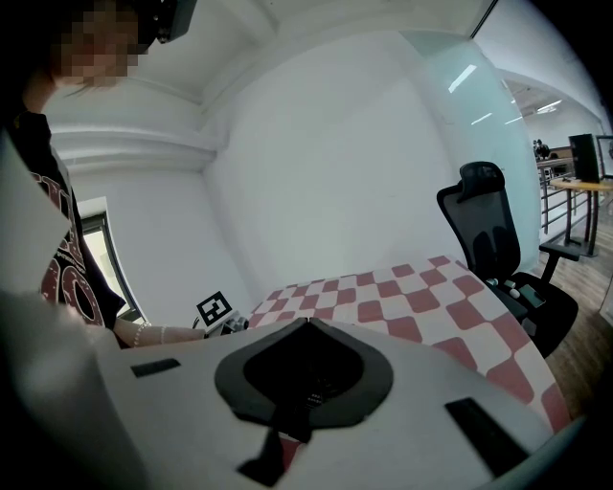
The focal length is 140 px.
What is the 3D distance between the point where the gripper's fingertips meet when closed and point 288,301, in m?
0.486

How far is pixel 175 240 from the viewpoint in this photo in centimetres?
102.7

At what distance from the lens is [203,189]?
1.367 metres

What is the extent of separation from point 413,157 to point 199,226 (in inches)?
75.24

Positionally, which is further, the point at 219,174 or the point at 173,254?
the point at 219,174

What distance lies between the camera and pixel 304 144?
961mm

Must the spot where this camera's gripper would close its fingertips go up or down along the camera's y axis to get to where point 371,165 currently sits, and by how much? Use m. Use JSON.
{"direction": "up", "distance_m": 0.599}

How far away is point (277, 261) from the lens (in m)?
1.349

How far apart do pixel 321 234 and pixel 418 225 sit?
72.1cm

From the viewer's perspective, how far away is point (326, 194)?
102.7 cm

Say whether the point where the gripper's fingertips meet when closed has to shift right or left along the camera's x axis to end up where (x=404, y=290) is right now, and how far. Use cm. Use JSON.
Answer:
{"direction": "right", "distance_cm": 29.3}

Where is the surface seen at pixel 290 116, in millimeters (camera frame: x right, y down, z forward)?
(-126, -1015, 915)

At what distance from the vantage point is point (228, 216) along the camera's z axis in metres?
1.396

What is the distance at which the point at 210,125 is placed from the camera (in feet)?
3.796

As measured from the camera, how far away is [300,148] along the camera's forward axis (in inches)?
38.52

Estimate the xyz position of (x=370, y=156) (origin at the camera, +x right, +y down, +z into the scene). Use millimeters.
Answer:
(431, -603, 849)

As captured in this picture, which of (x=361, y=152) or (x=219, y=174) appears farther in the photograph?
(x=219, y=174)

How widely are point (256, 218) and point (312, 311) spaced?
3.537ft

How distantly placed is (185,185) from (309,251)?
1.441 m

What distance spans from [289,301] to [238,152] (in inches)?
53.67

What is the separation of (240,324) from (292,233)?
1002 mm

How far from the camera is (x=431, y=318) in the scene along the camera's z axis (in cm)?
24.2

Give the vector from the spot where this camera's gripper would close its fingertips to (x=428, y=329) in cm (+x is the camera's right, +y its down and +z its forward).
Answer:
(26.0, 12.3, 11.6)

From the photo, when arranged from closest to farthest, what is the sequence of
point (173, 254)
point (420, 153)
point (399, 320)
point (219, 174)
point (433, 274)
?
1. point (399, 320)
2. point (433, 274)
3. point (420, 153)
4. point (173, 254)
5. point (219, 174)

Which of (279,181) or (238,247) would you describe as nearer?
(279,181)

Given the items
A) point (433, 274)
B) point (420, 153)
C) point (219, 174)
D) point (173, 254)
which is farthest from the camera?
point (219, 174)

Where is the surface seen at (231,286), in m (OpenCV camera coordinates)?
(-0.815, 0.449, 1.435)
